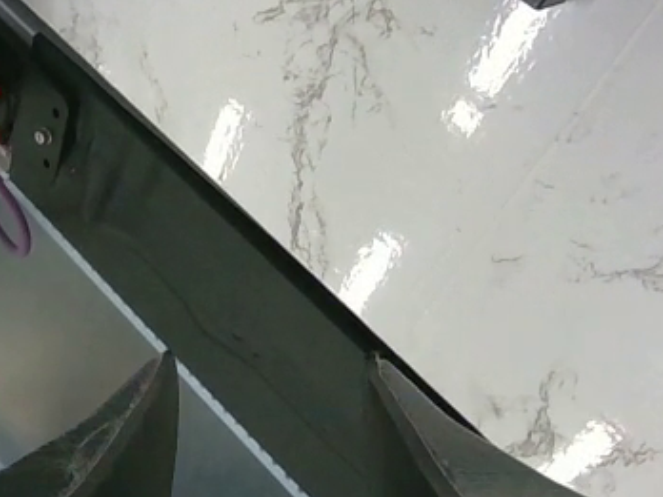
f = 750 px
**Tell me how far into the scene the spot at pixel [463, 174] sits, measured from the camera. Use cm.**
30.3

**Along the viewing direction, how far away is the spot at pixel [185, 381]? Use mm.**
467

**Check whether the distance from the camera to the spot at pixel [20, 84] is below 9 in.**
No

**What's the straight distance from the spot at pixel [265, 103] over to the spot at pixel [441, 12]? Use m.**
0.100

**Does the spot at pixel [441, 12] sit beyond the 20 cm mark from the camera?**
Yes

